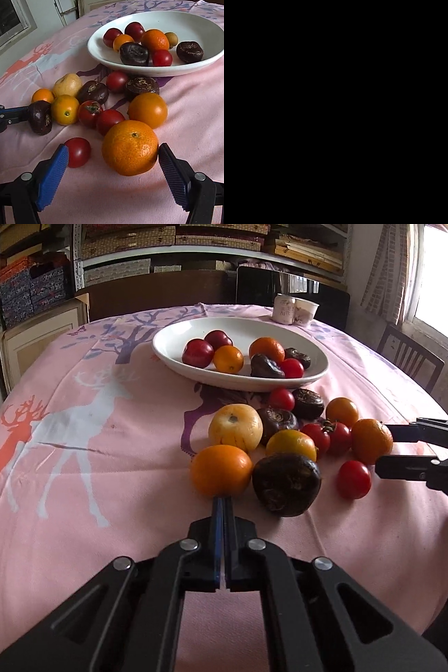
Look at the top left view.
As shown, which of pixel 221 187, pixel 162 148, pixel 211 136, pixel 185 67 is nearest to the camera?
pixel 221 187

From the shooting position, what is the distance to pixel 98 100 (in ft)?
0.618

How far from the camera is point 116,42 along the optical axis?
0.233 metres

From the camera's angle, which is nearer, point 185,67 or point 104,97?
point 185,67

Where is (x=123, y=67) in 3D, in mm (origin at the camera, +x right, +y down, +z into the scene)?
(14, -55, 184)

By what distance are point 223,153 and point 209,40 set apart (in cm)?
21.4

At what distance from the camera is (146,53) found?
0.205 m

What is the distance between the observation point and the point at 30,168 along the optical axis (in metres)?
0.156

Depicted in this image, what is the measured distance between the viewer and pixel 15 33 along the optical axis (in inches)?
40.87

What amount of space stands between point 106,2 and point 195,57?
1.342 m

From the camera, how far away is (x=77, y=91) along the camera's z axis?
20.3cm

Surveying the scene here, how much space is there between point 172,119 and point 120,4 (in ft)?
2.130

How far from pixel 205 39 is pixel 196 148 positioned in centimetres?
22.1

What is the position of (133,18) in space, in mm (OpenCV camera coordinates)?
(52, -227, 322)

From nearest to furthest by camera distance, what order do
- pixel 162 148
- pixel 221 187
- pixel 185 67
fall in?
pixel 221 187, pixel 162 148, pixel 185 67

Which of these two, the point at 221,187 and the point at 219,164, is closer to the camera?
the point at 221,187

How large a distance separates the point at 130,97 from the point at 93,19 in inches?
18.04

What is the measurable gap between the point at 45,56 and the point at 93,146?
11.94 inches

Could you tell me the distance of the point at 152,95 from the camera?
0.144m

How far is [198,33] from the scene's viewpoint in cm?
24.8

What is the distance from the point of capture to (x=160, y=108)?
13.7cm

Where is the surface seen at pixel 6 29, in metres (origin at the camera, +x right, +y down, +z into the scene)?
(-0.936, -0.716, 0.970)

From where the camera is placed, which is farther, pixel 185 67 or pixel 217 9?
pixel 217 9
